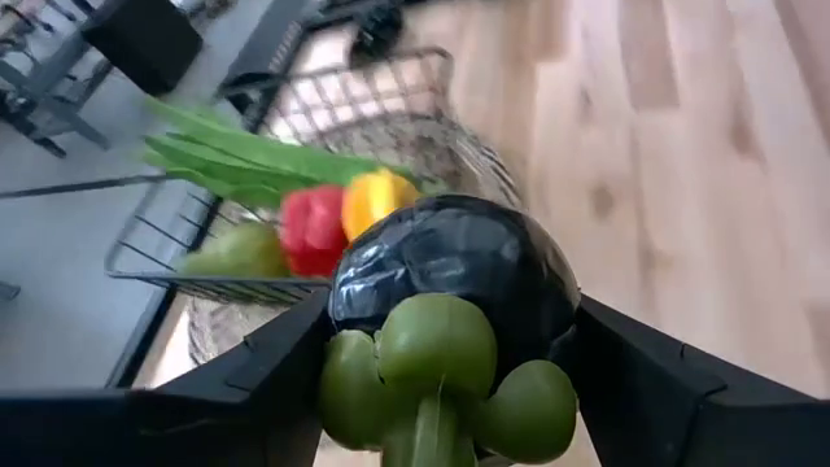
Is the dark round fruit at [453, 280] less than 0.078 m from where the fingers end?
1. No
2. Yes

2

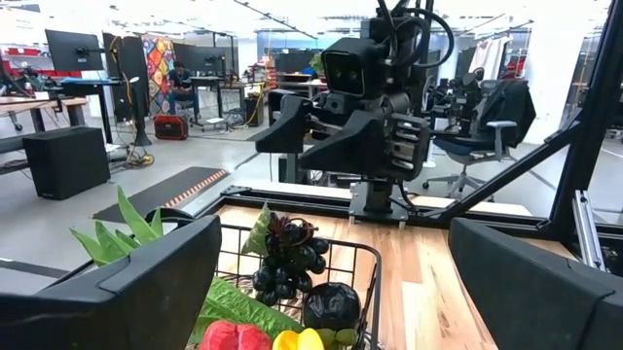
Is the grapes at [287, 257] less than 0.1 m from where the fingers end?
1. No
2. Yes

1

